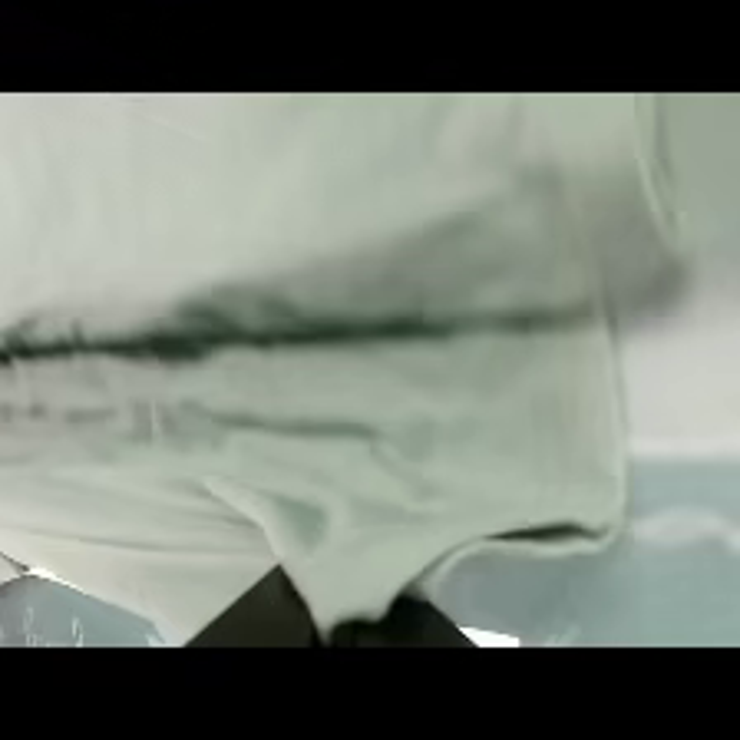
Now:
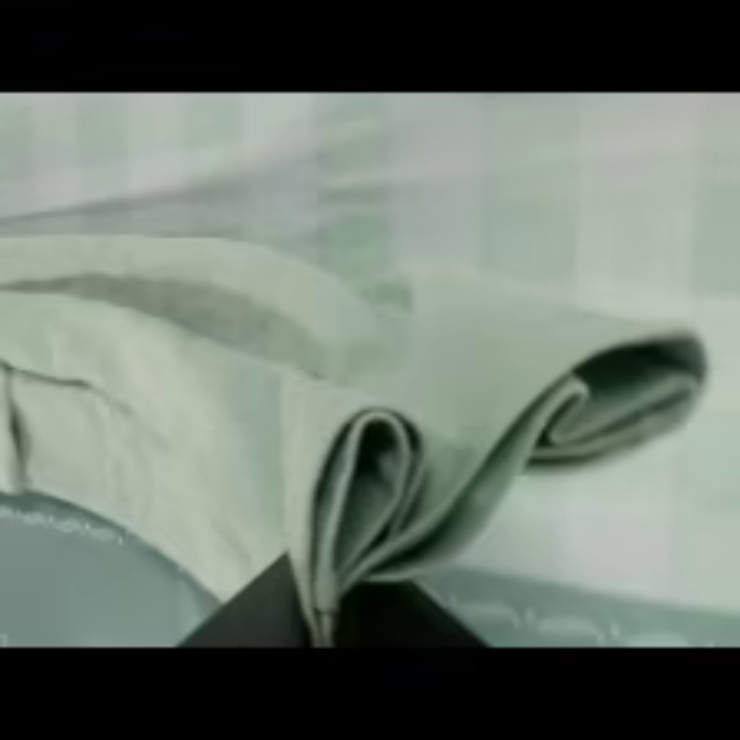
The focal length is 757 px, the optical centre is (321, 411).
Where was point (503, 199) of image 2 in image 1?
out of view
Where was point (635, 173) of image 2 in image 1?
out of view
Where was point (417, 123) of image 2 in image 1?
out of view
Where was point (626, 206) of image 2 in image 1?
out of view
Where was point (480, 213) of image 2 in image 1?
out of view
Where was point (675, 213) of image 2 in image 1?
out of view
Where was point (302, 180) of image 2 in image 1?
out of view
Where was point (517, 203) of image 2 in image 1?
out of view
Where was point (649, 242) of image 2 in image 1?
out of view
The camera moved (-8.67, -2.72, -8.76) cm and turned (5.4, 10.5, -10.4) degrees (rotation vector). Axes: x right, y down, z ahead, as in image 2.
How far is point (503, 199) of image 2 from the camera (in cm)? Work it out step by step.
In image 1: out of view, so can't triangulate
Estimated depth ≈ 30.1 cm
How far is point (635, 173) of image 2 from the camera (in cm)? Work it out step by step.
In image 1: out of view, so can't triangulate
Estimated depth ≈ 27.5 cm
